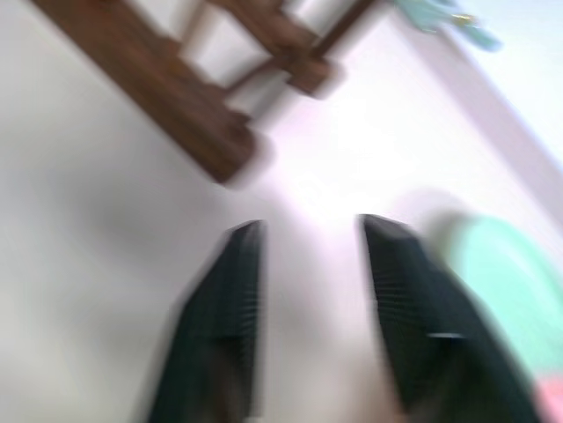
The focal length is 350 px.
Prompt: I need to know if the green plate located at (510, 272) is closer than 41 centimetres to the camera.
Response: Yes

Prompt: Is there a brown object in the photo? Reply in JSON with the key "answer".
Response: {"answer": "yes"}

Prompt: Identify whichever of the point at (131, 131) and the point at (504, 242) lies farther from the camera.
Response: The point at (504, 242)

Prompt: What's the spatial distance between the point at (132, 108) and the green plate located at (510, 272)?
Response: 31.4 centimetres

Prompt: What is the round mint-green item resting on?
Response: A white surface

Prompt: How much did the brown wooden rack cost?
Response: The photo can't show what the rack cost.

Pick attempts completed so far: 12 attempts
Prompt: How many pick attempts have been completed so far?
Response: 12 attempts

